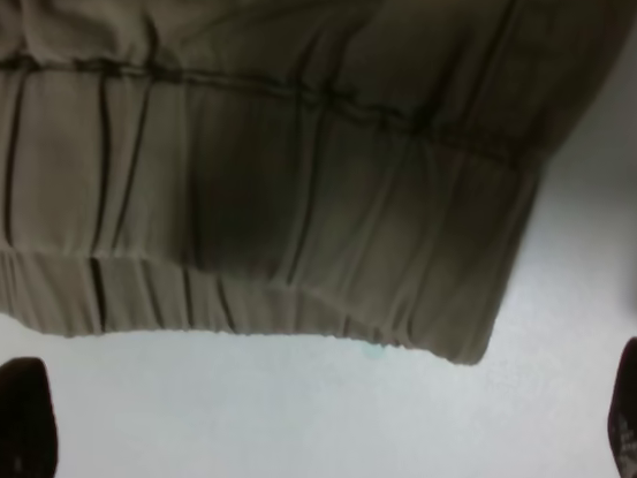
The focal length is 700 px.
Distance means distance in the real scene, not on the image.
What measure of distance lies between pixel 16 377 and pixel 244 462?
0.101 m

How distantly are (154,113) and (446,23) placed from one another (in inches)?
2.48

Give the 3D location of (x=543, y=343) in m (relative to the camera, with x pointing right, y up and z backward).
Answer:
(0.048, -0.022, -0.152)

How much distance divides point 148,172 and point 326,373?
0.064 meters

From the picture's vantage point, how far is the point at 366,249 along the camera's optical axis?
14.0 centimetres

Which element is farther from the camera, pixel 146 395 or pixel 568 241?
pixel 146 395

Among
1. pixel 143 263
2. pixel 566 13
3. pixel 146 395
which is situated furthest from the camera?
pixel 146 395

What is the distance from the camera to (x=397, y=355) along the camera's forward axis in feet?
0.537

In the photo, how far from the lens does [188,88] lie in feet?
0.487

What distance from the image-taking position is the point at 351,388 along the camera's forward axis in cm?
17.0

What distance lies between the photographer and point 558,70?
0.434 ft

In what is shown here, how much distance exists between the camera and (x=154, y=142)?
0.492ft

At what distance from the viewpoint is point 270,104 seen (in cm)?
14.3

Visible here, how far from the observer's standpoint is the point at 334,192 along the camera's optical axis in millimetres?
140

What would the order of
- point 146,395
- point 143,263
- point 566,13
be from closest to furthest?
point 566,13
point 143,263
point 146,395

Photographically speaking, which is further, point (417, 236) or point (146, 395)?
point (146, 395)

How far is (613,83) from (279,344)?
0.094 metres

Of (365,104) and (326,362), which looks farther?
(326,362)

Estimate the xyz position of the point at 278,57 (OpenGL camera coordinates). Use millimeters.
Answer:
(-8, 37, -143)

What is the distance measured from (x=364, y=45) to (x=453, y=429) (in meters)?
0.089

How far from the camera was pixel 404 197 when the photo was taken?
0.136m

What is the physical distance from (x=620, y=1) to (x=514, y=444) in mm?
95

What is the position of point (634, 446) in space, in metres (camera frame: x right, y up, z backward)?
(0.044, -0.029, -0.102)
